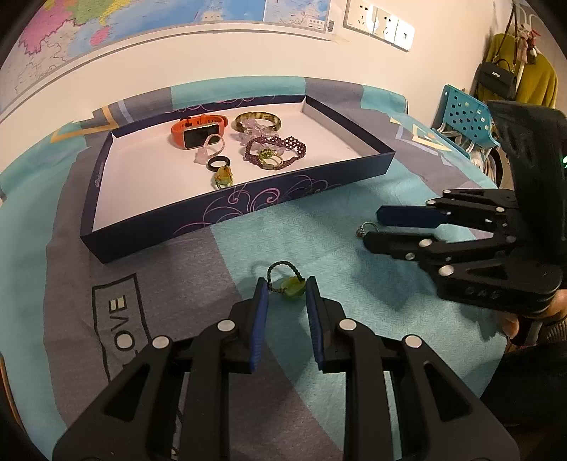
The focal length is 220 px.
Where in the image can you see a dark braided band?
(288, 284)

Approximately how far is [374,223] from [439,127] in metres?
0.877

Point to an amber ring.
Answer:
(222, 178)

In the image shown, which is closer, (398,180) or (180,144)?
(180,144)

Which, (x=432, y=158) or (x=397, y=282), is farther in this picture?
(x=432, y=158)

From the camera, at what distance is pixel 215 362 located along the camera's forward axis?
0.187ft

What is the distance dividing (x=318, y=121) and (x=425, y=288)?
0.269m

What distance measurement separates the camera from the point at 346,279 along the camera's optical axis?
0.460 feet

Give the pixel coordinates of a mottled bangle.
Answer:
[257,121]

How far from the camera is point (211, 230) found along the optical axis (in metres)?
0.151

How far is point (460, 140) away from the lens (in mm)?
609

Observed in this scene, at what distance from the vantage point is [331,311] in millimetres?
89

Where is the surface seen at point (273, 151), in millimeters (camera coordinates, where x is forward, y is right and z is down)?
(217, -13, -80)

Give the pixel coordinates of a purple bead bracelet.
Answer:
(276, 151)

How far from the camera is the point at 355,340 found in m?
0.067

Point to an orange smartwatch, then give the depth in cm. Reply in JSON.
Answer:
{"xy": [197, 133], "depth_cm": 20.4}

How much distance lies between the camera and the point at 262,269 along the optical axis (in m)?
0.138

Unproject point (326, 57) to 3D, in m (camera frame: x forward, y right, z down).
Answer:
(0.349, 0.086, -0.358)

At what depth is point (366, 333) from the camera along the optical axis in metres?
0.070

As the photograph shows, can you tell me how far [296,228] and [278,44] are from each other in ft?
1.181

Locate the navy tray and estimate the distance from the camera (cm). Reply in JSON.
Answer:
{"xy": [248, 209], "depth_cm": 16.2}

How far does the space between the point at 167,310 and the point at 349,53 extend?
0.547 metres
